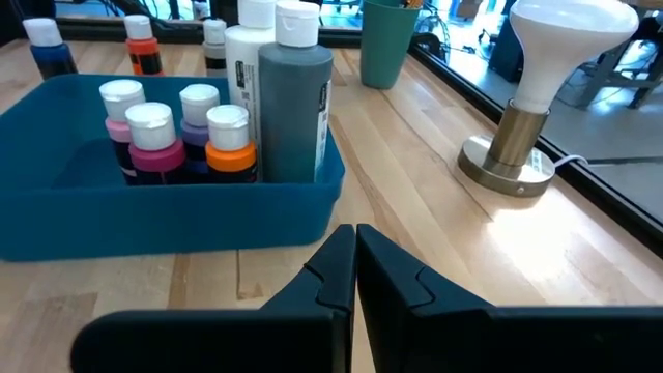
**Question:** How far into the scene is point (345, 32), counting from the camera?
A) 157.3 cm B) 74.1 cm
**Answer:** B) 74.1 cm

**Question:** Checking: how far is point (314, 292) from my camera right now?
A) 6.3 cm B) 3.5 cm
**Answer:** A) 6.3 cm

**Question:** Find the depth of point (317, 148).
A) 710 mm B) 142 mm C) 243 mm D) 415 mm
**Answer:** C) 243 mm

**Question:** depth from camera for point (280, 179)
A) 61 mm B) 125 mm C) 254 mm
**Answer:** C) 254 mm

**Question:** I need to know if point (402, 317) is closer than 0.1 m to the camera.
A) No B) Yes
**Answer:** B) Yes

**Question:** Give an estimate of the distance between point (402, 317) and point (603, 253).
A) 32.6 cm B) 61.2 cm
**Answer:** A) 32.6 cm

